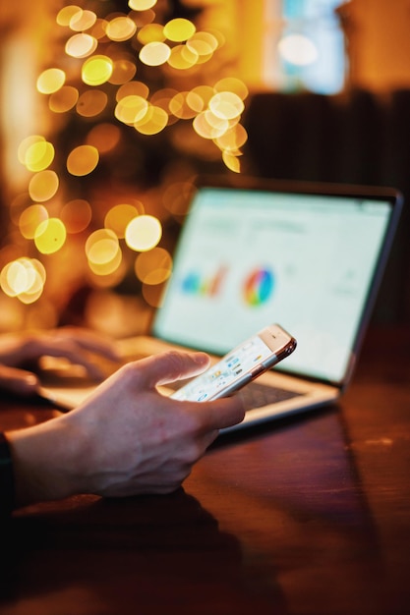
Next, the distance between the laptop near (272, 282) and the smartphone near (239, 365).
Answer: Roughly 12.5 inches.
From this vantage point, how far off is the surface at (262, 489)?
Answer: 32.7 inches from the camera.
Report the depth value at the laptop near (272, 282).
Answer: 45.5 inches, roughly.
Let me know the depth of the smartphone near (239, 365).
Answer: About 33.4 inches.
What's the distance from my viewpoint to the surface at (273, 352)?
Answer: Approximately 32.6 inches.
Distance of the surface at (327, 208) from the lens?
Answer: Depth: 44.4 inches.
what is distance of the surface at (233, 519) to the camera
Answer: It's 30.8 inches away.
